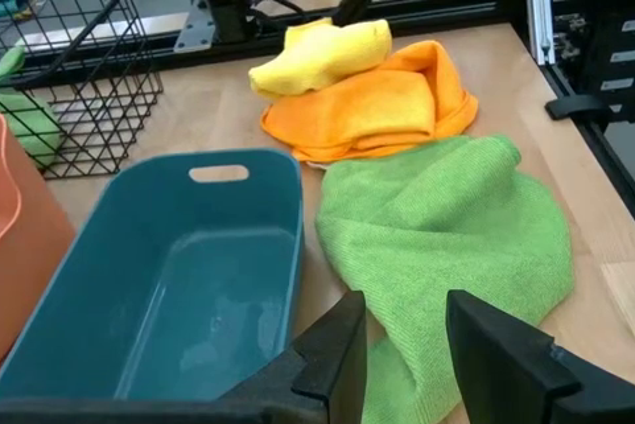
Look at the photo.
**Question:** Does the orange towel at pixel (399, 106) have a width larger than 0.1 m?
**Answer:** no

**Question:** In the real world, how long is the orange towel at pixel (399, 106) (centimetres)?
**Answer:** 18.3 cm

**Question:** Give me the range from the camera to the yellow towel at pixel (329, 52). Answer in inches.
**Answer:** 15.8 in

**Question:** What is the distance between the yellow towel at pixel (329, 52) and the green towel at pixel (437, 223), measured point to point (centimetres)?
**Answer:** 20.3 cm

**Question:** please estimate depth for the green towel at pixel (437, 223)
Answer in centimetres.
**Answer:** 32.0 cm

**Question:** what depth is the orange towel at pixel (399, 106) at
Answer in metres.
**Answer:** 0.418 m

